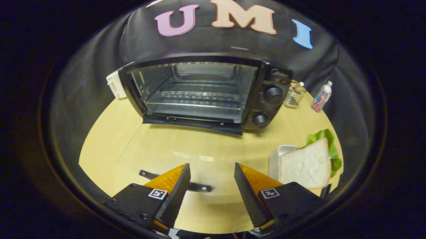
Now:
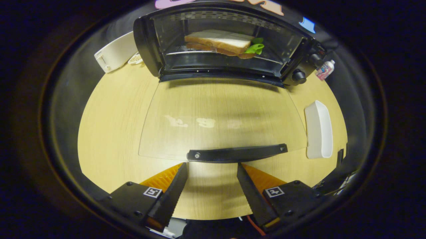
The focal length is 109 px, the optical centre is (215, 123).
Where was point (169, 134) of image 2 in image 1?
[139, 161]
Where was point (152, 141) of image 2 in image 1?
[129, 162]
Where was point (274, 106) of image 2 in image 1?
[227, 153]
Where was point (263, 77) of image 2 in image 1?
[222, 124]
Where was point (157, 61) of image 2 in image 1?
[140, 107]
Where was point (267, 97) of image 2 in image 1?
[223, 143]
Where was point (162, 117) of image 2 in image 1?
[138, 149]
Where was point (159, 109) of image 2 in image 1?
[139, 142]
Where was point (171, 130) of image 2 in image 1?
[140, 159]
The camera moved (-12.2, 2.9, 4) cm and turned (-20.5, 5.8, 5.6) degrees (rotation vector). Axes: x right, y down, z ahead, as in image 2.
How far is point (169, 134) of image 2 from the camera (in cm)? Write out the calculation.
Match in image 1: (139, 161)
Lens distortion: too large to triangulate
Depth by eye: about 16.9 cm
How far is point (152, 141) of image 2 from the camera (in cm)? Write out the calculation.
Match in image 1: (129, 162)
Lens distortion: too large to triangulate
Depth by eye: about 16.0 cm
